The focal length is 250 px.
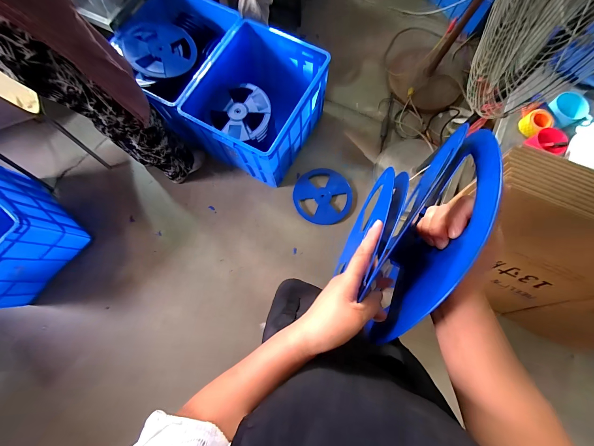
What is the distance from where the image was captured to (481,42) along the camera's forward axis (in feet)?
2.548

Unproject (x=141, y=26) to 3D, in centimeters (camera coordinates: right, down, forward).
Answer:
(-72.4, -91.6, 118.8)

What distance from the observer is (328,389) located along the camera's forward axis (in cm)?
24.3

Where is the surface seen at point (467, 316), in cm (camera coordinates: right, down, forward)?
(17.3, 9.4, 25.8)

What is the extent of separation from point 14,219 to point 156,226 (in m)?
0.507

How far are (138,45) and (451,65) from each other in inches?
64.35

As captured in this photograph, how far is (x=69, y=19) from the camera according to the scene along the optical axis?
2.192 ft

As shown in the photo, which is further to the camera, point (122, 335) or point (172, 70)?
point (122, 335)

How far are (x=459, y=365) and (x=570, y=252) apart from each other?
86.3 cm

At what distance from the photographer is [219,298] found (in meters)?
1.337

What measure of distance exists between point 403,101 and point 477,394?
1.497 meters

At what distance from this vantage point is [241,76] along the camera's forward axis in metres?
1.328

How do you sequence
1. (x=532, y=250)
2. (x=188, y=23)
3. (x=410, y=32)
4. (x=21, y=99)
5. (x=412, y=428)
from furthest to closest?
(x=410, y=32) > (x=188, y=23) > (x=21, y=99) > (x=532, y=250) > (x=412, y=428)

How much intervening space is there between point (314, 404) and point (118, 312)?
5.375 ft

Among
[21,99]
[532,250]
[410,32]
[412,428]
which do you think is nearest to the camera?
[412,428]

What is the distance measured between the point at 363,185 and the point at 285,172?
1.383ft

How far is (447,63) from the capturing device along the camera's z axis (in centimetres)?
144.6

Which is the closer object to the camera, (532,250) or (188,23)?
(532,250)

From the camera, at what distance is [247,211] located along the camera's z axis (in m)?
1.380

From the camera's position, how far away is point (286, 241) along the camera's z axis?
52.58 inches

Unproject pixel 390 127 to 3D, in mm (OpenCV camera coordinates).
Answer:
(524, -535, 1420)

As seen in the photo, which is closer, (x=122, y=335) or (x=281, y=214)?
(x=281, y=214)

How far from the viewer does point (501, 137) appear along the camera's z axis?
37.64 inches
